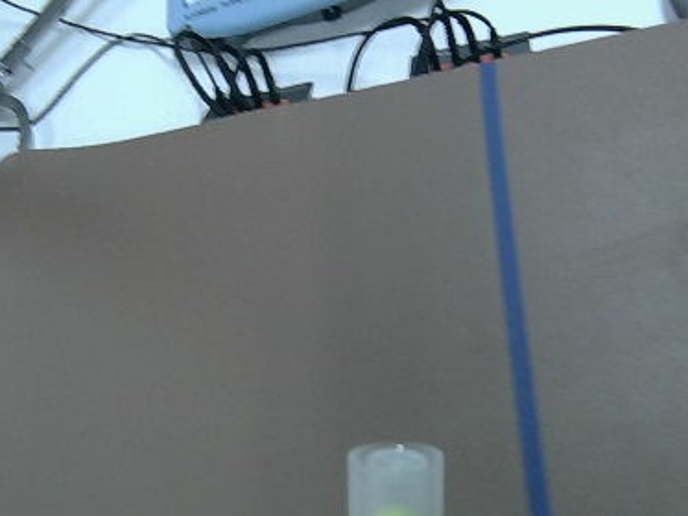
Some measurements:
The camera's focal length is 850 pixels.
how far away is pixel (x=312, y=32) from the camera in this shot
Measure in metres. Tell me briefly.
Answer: The depth of pixel (x=312, y=32) is 0.769 m.
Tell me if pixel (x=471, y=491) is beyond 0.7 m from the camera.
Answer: No.
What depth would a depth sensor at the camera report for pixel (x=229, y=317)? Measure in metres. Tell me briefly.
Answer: Pixel (x=229, y=317) appears at a camera distance of 0.512 m.
